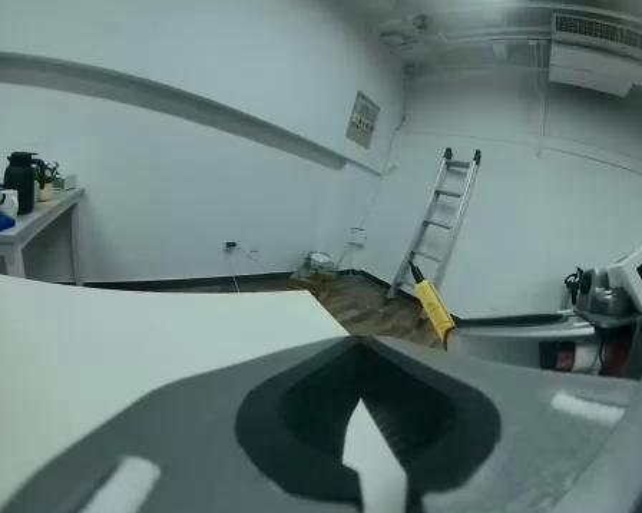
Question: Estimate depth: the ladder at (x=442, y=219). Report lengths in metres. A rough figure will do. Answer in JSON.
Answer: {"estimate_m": 2.1}

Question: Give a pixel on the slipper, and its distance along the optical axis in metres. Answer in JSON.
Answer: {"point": null, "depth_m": null}

